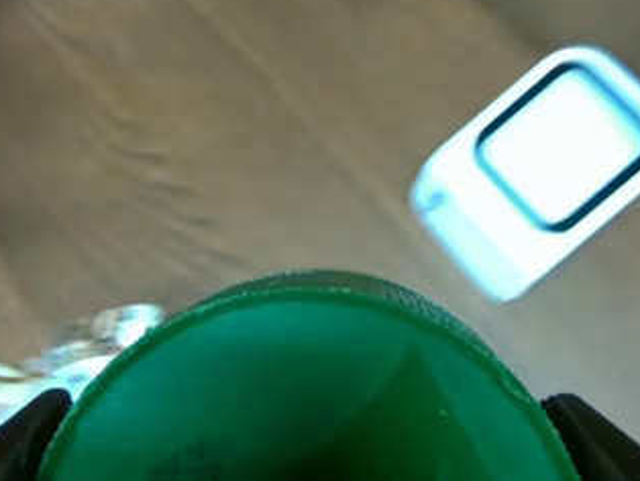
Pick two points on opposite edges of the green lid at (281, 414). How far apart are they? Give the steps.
Real size ~ 5.3 cm
Edge pixels: (69, 415), (540, 413)
Size in pixels = sqrt((540 - 69)**2 + (415 - 413)**2) = 471 px
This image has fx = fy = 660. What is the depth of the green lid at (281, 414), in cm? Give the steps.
Depth = focal length * real size / size in pixels = 660 * 5.3 / 471 = 7.4 cm
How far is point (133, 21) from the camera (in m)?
0.49
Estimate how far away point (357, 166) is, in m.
0.44
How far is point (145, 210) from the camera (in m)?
0.43
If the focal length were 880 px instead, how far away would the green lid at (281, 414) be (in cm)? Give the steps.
Depth = focal length * real size / size in pixels = 880 * 5.3 / 471 = 9.9 cm
